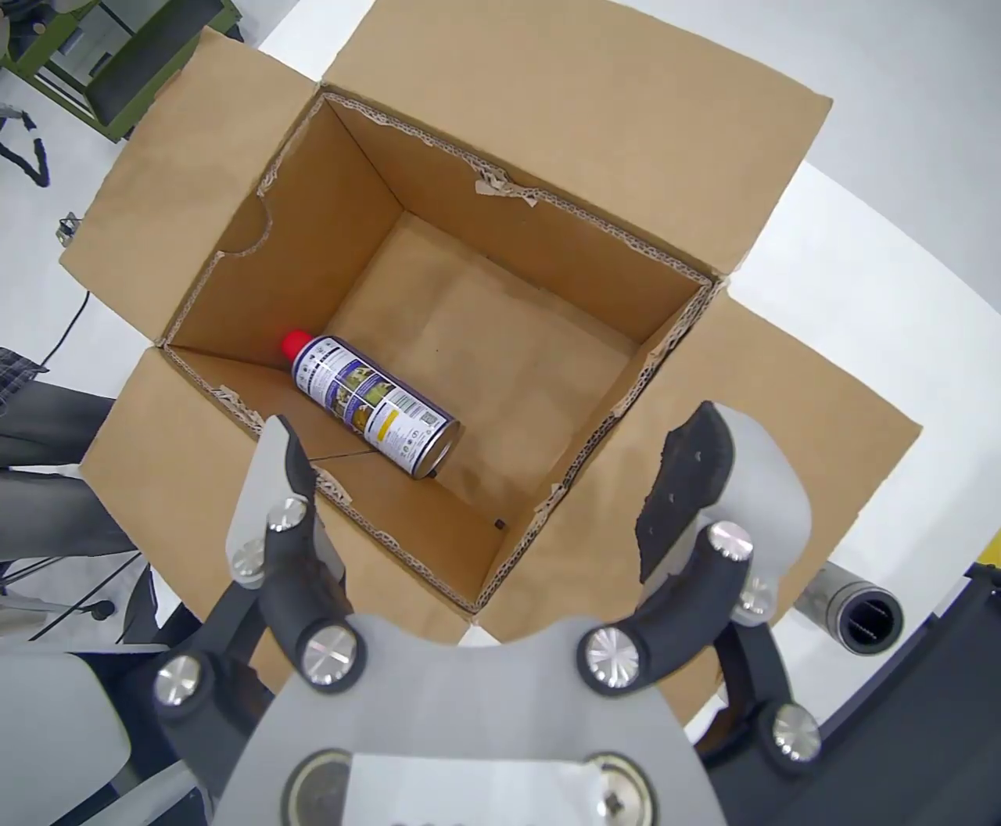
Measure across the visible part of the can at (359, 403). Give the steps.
True size: about 6.0 cm
Opposite edges: (345, 424), (384, 371)
Size in the image = sqrt((384 - 345)^2 + (424 - 371)^2) = 66 px
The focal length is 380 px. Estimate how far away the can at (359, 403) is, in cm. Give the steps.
Distance from the camera = focal length * true size / size in the image = 380 * 6.0 / 66 = 34.5 cm
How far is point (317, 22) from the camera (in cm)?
44.0
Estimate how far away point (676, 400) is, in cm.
19.6
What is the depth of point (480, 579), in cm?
25.0
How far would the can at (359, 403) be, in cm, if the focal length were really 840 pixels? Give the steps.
Distance from the camera = focal length * true size / size in the image = 840 * 6.0 / 66 = 76.4 cm
